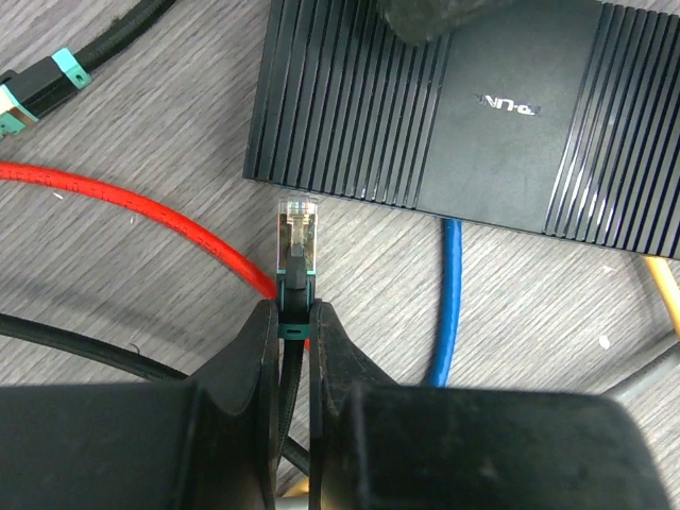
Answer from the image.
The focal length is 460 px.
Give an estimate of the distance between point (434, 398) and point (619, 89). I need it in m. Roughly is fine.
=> 0.14
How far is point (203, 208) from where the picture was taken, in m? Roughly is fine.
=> 0.15
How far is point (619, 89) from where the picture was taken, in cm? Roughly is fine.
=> 14
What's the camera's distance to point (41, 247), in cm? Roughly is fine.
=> 14
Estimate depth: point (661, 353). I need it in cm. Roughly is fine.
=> 20
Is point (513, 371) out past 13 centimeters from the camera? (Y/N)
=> Y
